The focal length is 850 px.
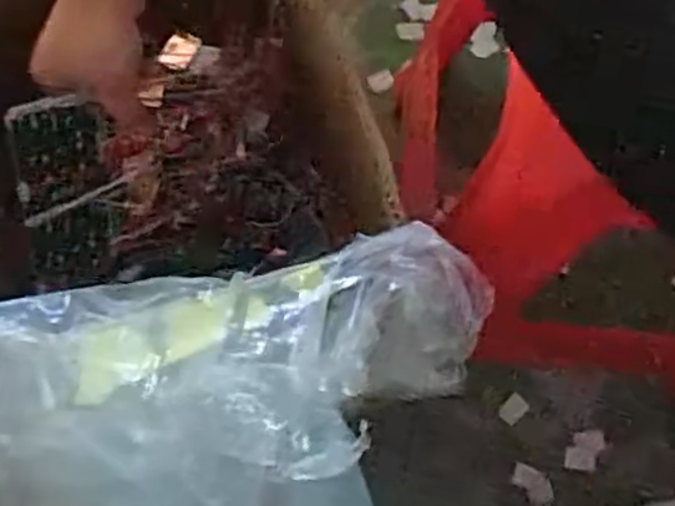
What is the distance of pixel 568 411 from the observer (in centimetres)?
85.1

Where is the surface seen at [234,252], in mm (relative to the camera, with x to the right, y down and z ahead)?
(-90, 0, 752)

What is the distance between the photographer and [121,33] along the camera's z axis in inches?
21.62

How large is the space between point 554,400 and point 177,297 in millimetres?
502

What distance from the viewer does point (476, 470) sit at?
2.793ft

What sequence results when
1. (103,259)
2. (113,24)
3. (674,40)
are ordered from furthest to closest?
(103,259), (113,24), (674,40)

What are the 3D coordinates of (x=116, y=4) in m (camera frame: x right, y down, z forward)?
(-0.138, -0.155, 0.534)

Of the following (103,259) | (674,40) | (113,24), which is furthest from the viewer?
(103,259)

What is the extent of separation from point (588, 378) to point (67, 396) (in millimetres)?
553

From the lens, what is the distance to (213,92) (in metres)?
0.641

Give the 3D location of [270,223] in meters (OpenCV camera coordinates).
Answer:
(-0.058, -0.025, 0.742)

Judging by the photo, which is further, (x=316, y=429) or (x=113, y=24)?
(x=113, y=24)

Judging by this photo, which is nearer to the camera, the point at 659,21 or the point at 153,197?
the point at 659,21

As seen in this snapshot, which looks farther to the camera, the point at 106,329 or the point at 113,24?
the point at 113,24

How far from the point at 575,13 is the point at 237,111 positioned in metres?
0.302

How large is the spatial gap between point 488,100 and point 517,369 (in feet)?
1.073

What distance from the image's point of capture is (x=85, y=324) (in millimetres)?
476

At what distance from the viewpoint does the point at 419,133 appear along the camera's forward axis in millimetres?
760

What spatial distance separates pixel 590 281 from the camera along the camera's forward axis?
69.1cm

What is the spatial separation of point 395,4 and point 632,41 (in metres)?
0.564

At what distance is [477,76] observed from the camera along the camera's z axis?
1.000 meters

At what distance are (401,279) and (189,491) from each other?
0.540 feet

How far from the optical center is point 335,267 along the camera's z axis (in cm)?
49.9
